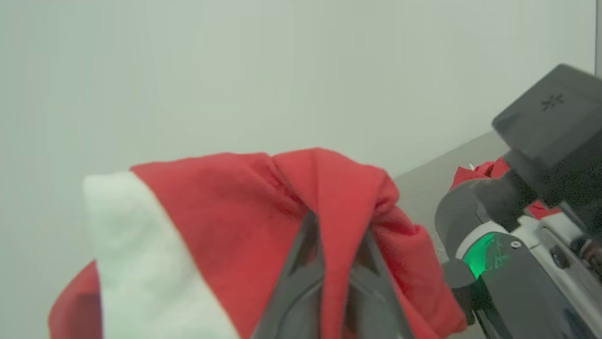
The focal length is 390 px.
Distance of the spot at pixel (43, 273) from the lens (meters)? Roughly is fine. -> About 0.52 m.
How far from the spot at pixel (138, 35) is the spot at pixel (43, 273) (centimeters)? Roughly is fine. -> Estimated: 35 cm.
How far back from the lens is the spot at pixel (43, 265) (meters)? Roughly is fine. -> 0.52 m from the camera.
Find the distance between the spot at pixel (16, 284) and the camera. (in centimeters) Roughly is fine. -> Estimated at 50 cm.
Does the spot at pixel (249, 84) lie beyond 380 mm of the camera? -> Yes
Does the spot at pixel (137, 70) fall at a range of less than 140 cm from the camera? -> Yes
